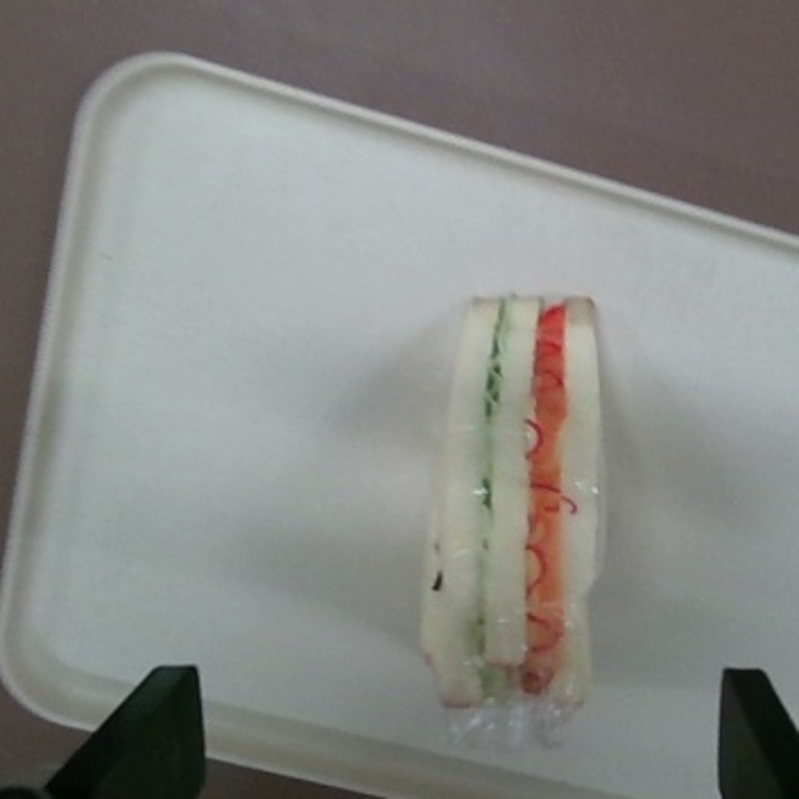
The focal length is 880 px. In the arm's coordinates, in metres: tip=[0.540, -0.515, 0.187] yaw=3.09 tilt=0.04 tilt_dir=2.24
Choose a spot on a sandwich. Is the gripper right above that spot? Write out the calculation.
Sandwich: pixel (517, 501)
Going straight down, the gripper lands at: (482, 486)
Error right in the image: about 0.011 m
Error up in the image: about -0.003 m
Image right, in the arm's axes = (cos(yaw), sin(yaw)) = (cos(3.09), sin(3.09)) = (-0.999, 0.052)
Image up, in the arm's axes = (-sin(yaw), cos(yaw)) = (-0.052, -0.999)
Move = error right * image right + error up * image up = 0.011 * (-0.999, 0.052) + (-0.003) * (-0.052, -0.999) = (-0.011, 0.004) m
New position = tip + move = (0.540, -0.515) + (-0.011, 0.004) = (0.529, -0.511) m
Distance to move = sqrt((-0.011)^2 + 0.004^2) = 0.012 m
Lined up (within 0.02 m)? 0.012 < 0.02, so yes
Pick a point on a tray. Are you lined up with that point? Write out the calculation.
Tray: pixel (236, 413)
Going straight down, the gripper lands at: (482, 486)
Error right in the image: about -0.096 m
Error up in the image: about 0.012 m
Image right, in the arm's axes = (cos(yaw), sin(yaw)) = (cos(3.09), sin(3.09)) = (-0.999, 0.052)
Image up, in the arm's axes = (-sin(yaw), cos(yaw)) = (-0.052, -0.999)
Move = error right * image right + error up * image up = -0.096 * (-0.999, 0.052) + 0.012 * (-0.052, -0.999) = (0.095, -0.017) m
New position = tip + move = (0.540, -0.515) + (0.095, -0.017) = (0.635, -0.532) m
Distance to move = sqrt(0.095^2 + (-0.017)^2) = 0.097 m
Lined up (within 0.02 m)? 0.097 >= 0.02, so no
